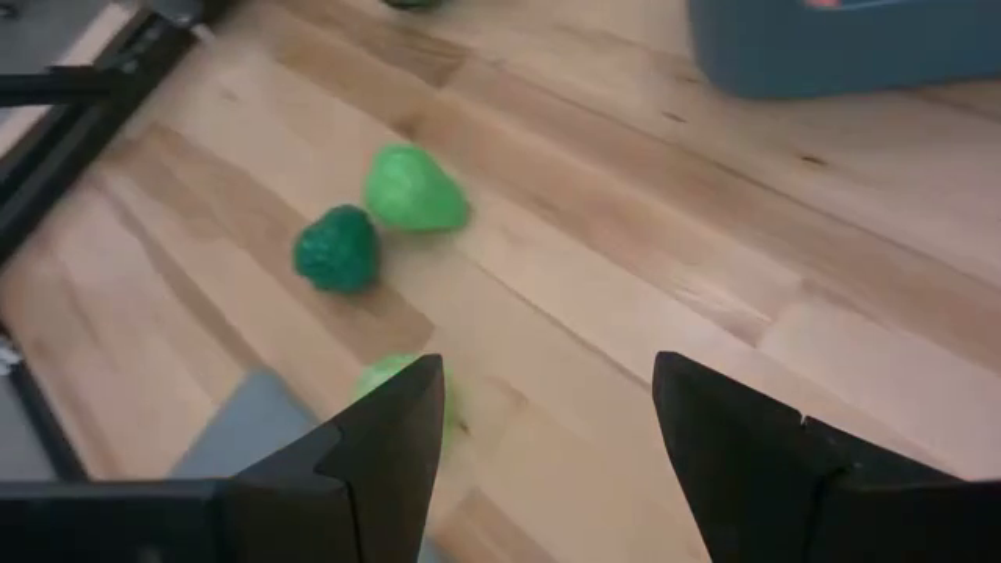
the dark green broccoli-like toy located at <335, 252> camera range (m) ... 0.30
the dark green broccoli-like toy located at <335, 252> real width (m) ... 0.05
